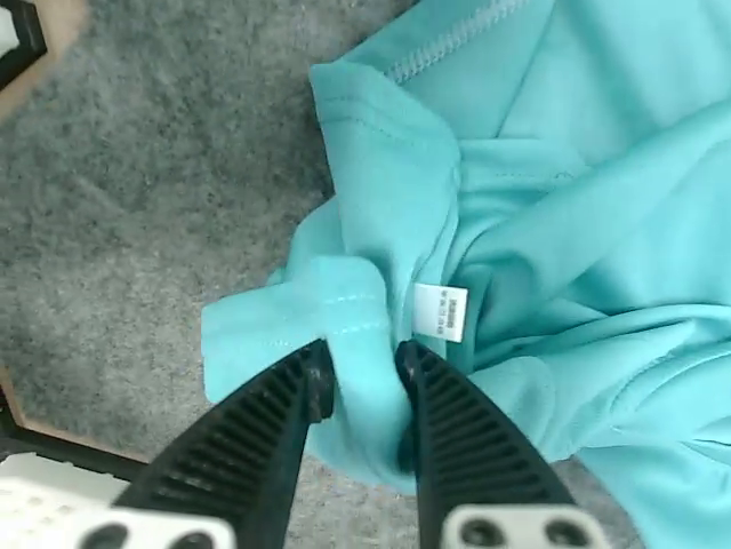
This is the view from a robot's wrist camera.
depth at the teal shirt at 514,195 = 0.163 meters
point-to-point distance the teal shirt at 514,195–the spot at 102,214 = 0.136 meters
the spot at 626,331 z distance from camera = 0.167 meters
dist the spot at 495,176 to the spot at 562,108 = 0.030 meters
depth of the spot at 423,177 = 0.144 meters
depth at the spot at 701,283 = 0.170 meters
depth at the spot at 495,176 = 0.161 meters
viewer distance to the spot at 562,108 = 0.161 meters
